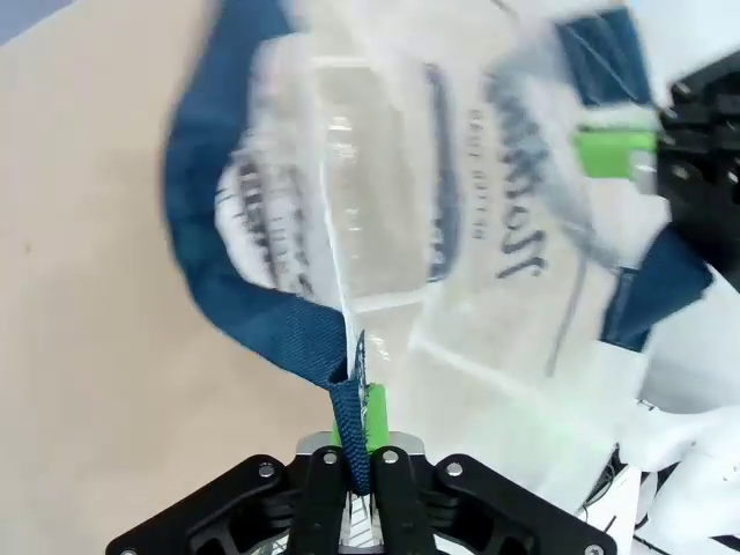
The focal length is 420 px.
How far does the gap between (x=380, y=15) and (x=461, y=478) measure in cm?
39.2

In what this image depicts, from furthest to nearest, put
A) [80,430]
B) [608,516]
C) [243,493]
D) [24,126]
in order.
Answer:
[608,516]
[80,430]
[24,126]
[243,493]

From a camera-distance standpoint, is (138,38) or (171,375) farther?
(171,375)

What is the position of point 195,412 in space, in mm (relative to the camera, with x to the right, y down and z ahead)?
(-167, 124, 368)

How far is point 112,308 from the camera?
1.054ft

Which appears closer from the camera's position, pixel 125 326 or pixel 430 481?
pixel 430 481

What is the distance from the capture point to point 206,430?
0.38m

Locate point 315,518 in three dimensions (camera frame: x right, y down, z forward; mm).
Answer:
(-11, 50, 79)

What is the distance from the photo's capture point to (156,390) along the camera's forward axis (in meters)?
0.35

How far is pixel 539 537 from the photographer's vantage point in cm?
7.2

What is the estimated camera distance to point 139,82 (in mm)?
289

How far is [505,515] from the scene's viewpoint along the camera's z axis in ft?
0.27

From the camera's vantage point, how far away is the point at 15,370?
29.2 centimetres

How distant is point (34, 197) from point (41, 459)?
0.878 ft

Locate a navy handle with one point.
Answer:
(259, 318)

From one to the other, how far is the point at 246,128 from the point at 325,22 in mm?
125

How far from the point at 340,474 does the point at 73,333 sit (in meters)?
0.34

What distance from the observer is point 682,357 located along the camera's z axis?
1.02 meters
